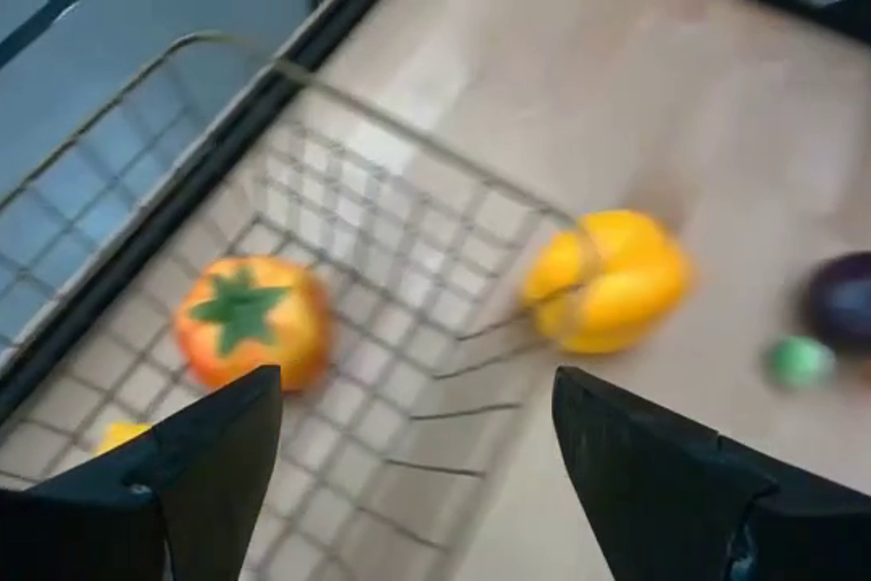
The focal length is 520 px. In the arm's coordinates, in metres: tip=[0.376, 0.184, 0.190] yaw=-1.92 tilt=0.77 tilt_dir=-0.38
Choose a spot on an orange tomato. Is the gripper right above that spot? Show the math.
Orange tomato: at (250, 320)
Spot straight below the gripper: (384, 474)
Offset right in the picture ~ -0.068 m
Offset up in the picture ~ 0.067 m
Picture right, in the arm's axes = (cos(yaw), sin(yaw)) = (cos(-1.92), sin(-1.92)) = (-0.342, -0.940)
Picture up, in the arm's axes = (-sin(yaw), cos(yaw)) = (0.940, -0.342)
Move = offset right * picture right + offset up * picture up = -0.068 * (-0.342, -0.940) + 0.067 * (0.940, -0.342) = (0.086, 0.041) m
Goal = tip + move = (0.376, 0.184) + (0.086, 0.041) = (0.462, 0.225) m
Distance to move = sqrt(0.086**2 + 0.041**2) = 0.095 m
Lined up (within 0.02 m)? 0.095 >= 0.02, so no
